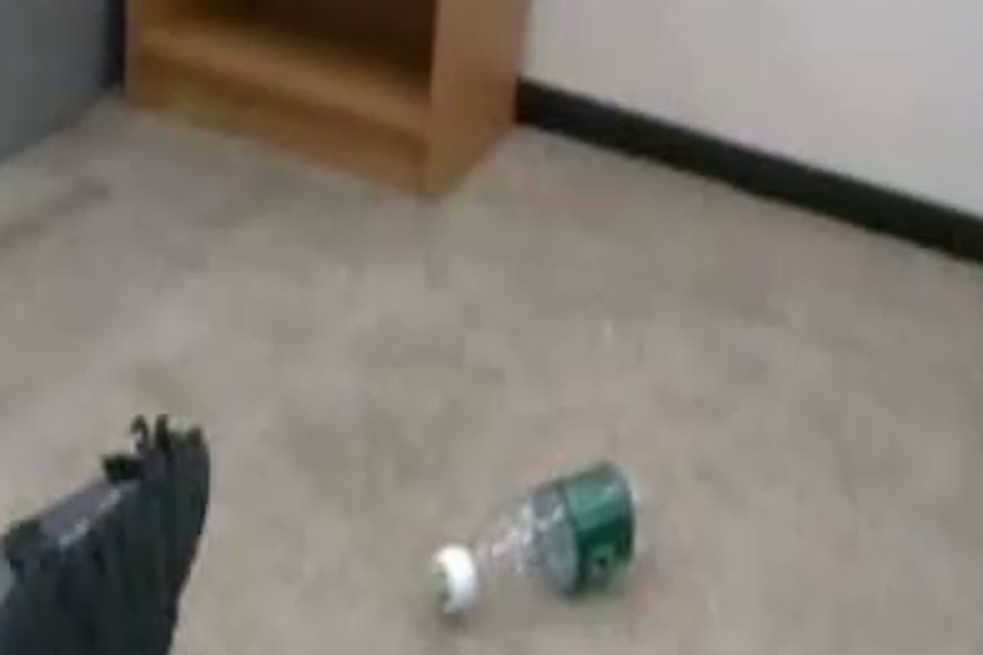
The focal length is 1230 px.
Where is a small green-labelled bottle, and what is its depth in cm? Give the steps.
Location: (565, 533)
Edges: (434, 588), (636, 512)
Span in the image = sqrt((636 - 434)**2 + (588 - 512)**2) = 216 px
True span ~ 15.5 cm
Depth = focal length * true span / span in the image = 1230 * 15.5 / 216 = 88.3 cm
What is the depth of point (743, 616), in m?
0.923
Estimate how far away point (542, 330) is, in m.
1.232
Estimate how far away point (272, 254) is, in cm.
124.4
